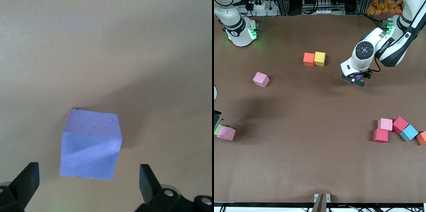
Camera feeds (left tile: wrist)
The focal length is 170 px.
### Tell me how far into the scene the soft-edged purple foam cube at <89, 143> sits, measured from the camera. Round it.
roughly 7 inches

